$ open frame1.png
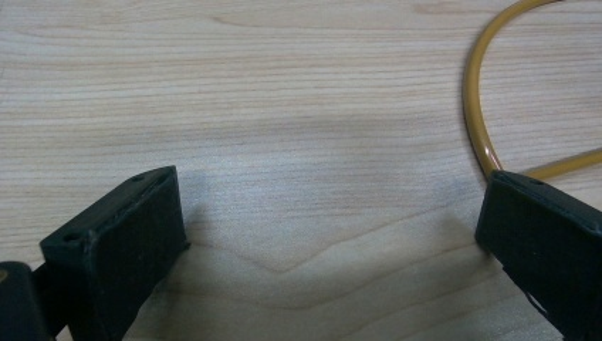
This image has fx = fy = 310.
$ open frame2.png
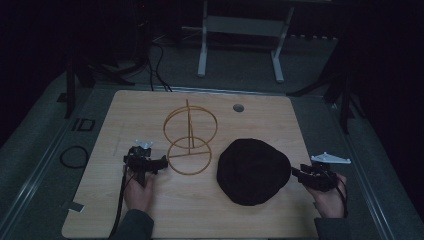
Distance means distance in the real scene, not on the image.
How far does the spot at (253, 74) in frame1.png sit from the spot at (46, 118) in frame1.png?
~3.2 inches
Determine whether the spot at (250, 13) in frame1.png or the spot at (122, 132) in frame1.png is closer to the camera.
the spot at (122, 132) in frame1.png
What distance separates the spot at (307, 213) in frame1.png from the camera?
~4.1 inches
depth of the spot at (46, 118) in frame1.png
~4.6 inches
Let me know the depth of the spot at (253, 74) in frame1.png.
~5.0 inches
